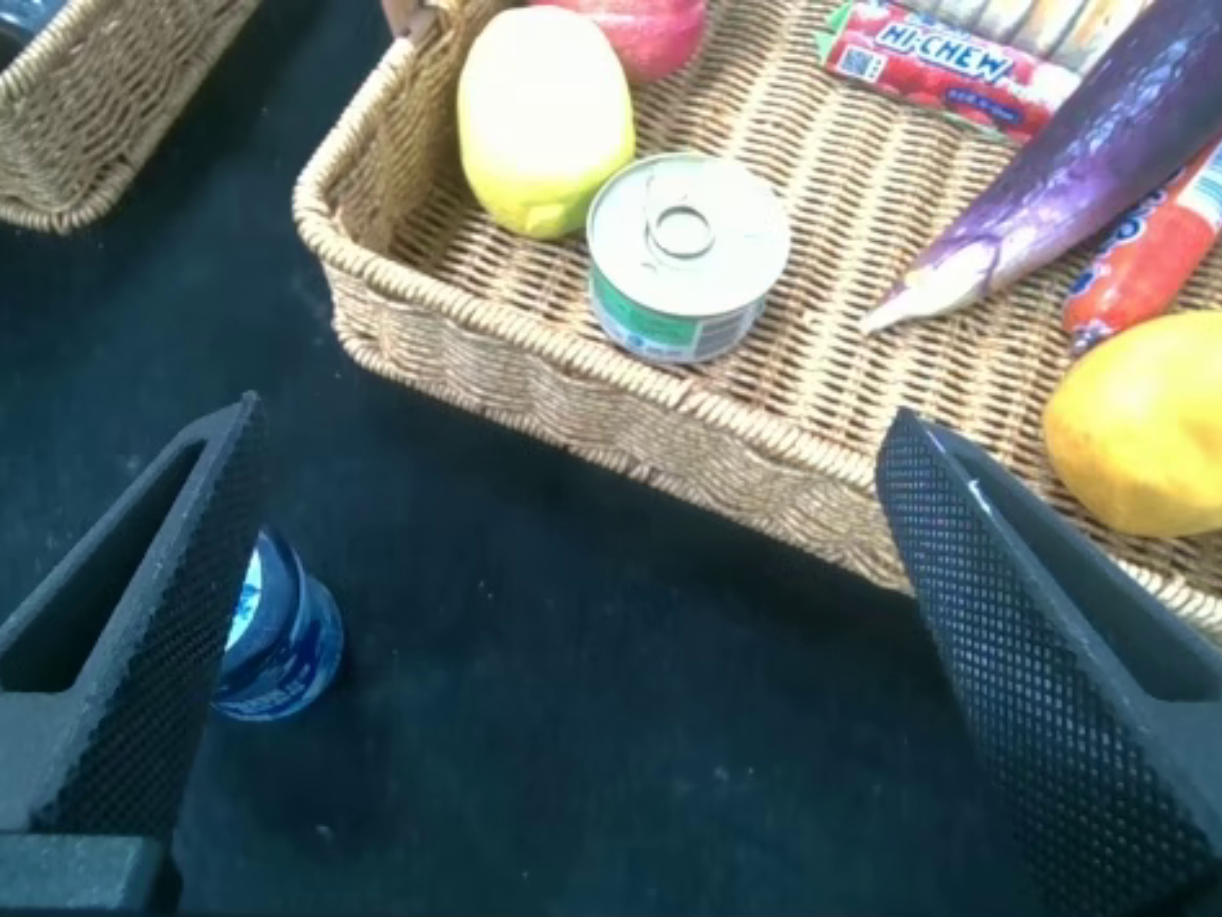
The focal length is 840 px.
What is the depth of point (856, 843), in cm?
24.7
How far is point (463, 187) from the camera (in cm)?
33.3
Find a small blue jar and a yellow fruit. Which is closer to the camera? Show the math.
Small blue jar: pixel (285, 649), depth: about 21.3 cm
Yellow fruit: pixel (548, 138), depth: about 28.0 cm
Depths: 21.3 < 28.0
Closer to the camera: small blue jar
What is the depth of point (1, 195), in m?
0.321
